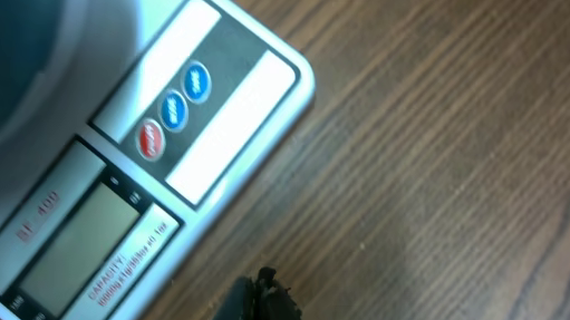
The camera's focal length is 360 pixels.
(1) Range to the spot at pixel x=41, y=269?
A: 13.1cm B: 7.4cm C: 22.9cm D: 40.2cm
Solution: A
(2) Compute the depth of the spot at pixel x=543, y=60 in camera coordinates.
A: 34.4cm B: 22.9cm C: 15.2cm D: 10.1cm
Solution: C
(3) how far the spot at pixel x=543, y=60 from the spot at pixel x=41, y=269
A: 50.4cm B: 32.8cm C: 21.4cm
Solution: C
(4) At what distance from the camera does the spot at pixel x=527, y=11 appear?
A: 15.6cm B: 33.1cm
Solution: A
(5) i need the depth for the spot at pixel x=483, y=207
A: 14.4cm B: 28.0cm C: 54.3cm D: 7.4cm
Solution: A
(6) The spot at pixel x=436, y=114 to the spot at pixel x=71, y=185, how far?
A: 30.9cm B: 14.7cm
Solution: B
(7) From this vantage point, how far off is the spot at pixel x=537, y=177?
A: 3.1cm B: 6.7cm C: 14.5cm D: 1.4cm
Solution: C
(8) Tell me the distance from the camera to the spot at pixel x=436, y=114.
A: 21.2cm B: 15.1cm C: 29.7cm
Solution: B
